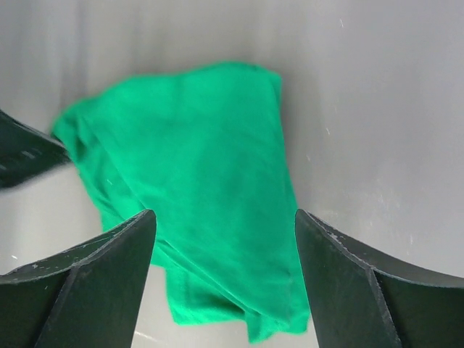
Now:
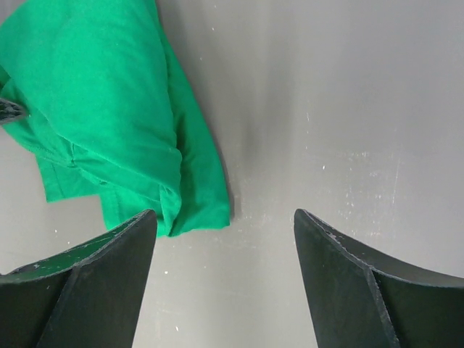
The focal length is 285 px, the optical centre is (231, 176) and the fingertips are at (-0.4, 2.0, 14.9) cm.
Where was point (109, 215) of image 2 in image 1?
[173, 292]
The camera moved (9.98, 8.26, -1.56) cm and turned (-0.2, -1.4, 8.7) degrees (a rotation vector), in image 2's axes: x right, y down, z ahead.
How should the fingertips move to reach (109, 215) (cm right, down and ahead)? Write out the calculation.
In image 1: (173, 292)
Lens distortion: small
Without the rotation = (173, 292) rotated by (0.2, 1.4, -8.7) degrees = (198, 297)
Disparity in x = 198 − 109 = 89 px
Pixels from centre = 198 − 231 = -33 px
Depth = (focal length × move right − pixels from centre × move ahead) / disparity = (285 × 9.98 − (-33) × (-1.56)) / 89 = (2844.3 − 51.48) / 89 = 2792.82 / 89 = 31.4 cm
Right of the camera ≈ -13.6 cm
Down from the camera ≈ 4.3 cm
Offset = (right, down, depth) − fingertips = (-13.6, 4.3, 31.4) − (-0.4, 2.0, 14.9) = (-13.2, 2.3, 16.5) cm
Between the fingers? no
